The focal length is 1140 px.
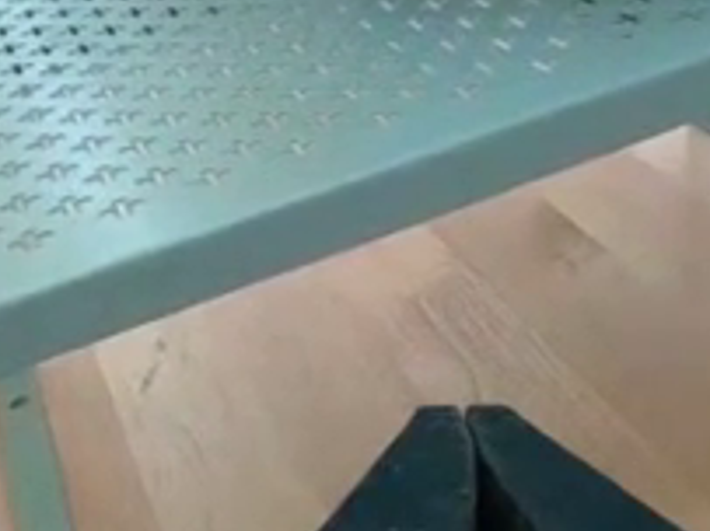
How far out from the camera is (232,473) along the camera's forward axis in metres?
0.358

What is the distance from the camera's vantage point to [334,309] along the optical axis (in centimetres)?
42.5

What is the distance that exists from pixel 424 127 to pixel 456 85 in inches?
0.62

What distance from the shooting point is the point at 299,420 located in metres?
0.374

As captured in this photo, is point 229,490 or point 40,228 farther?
point 229,490

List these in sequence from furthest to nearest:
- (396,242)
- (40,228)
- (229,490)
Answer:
1. (396,242)
2. (229,490)
3. (40,228)

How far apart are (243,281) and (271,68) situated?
0.063 m

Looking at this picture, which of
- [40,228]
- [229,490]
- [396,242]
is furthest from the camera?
[396,242]

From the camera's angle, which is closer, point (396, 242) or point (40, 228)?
point (40, 228)

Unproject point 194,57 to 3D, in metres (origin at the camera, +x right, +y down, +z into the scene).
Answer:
(-0.035, -0.045, 0.242)

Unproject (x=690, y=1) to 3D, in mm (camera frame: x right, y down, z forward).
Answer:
(65, -51, 220)

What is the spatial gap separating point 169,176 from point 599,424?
193mm

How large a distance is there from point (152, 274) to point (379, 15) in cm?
9.4

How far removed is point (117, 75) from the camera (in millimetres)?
243

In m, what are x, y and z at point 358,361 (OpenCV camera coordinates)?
(0.001, 0.033, 0.395)

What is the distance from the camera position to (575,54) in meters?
0.209

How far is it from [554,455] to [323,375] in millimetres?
301

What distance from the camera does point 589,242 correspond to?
429mm

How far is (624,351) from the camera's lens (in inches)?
14.65

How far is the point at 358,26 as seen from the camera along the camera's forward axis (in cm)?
24.0

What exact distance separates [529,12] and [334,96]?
4.7 centimetres

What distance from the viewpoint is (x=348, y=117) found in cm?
20.5
